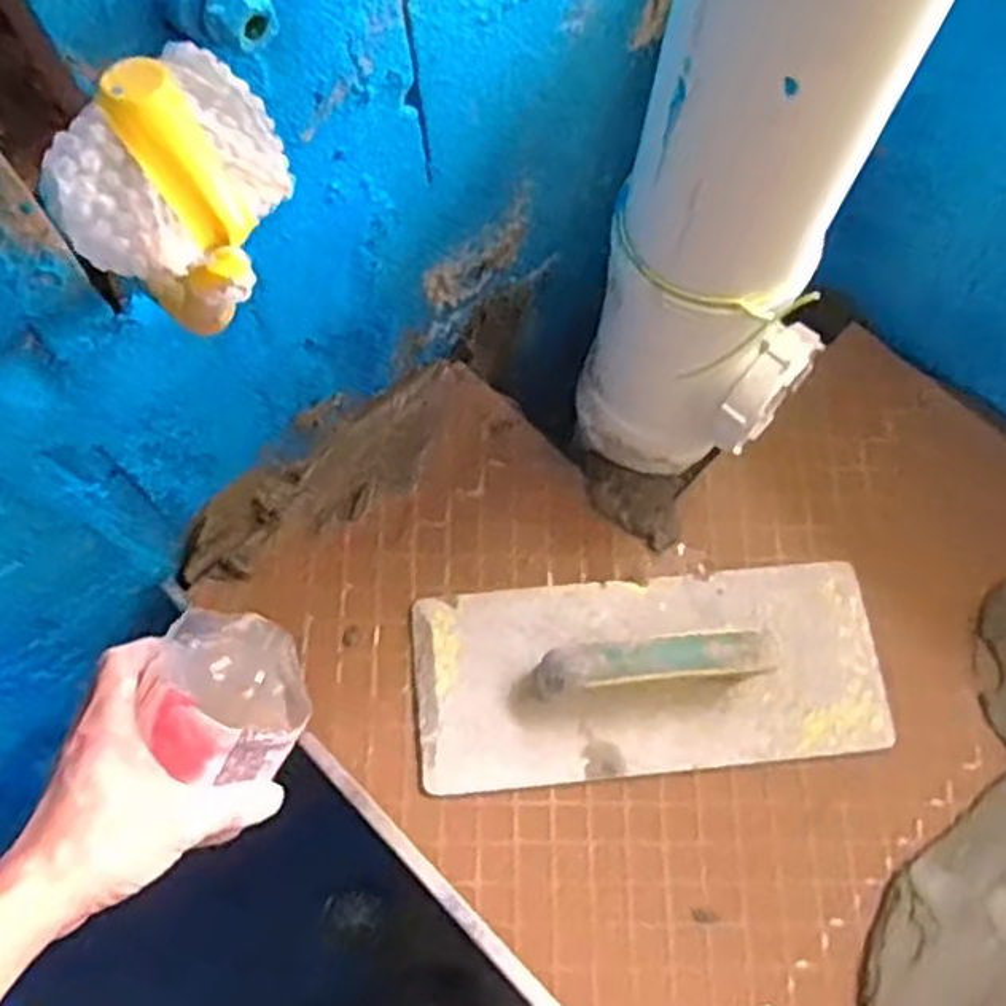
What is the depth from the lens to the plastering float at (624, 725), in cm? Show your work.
Edges: (414, 699), (875, 652)
True size across the line of sight ≈ 32.5 cm
Size in pixels = √((875 − 414)² + (699 − 652)²) = 463 px
Focal length ≈ 920 px
Depth = focal length × true size / size in pixels = 920 × 32.5 / 463 = 64.6 cm
